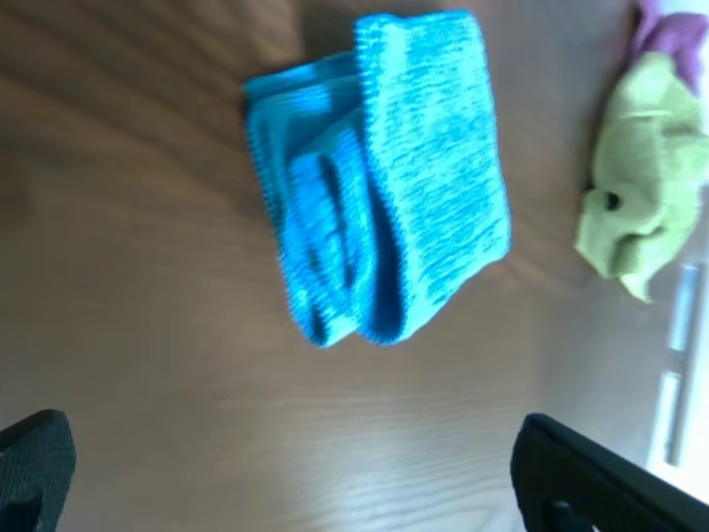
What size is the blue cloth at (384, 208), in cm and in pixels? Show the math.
Actual size ~ 11.5 cm
Opposite edges: (355, 29), (406, 338)
Size in the image = sqrt((406 - 355)**2 + (338 - 29)**2) = 313 px
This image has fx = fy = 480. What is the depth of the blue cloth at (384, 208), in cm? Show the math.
Distance = focal length * actual size / size in the image = 480 * 11.5 / 313 = 17.6 cm
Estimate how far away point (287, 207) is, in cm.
19.3
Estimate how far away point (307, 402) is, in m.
0.23
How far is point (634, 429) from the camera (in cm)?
72.4
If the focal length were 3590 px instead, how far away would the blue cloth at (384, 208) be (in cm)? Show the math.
Distance = focal length * actual size / size in the image = 3590 * 11.5 / 313 = 131.9 cm
